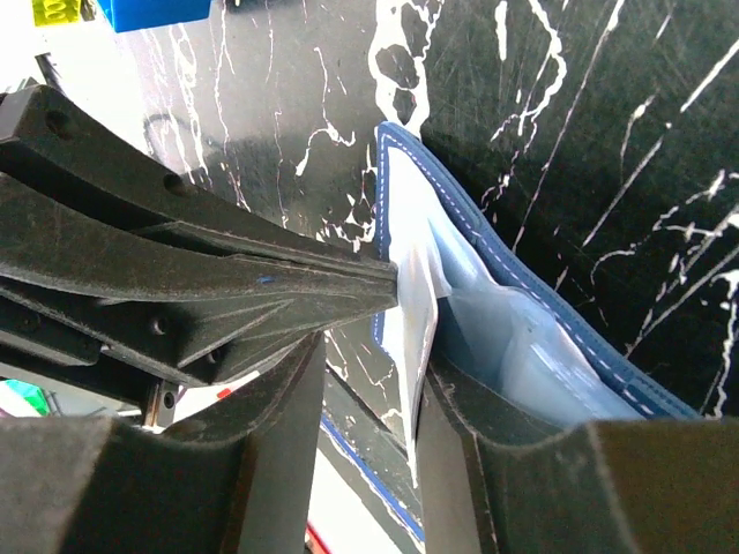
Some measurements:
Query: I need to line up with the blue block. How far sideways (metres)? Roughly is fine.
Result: 0.09 meters left
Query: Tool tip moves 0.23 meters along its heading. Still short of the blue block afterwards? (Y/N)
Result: N
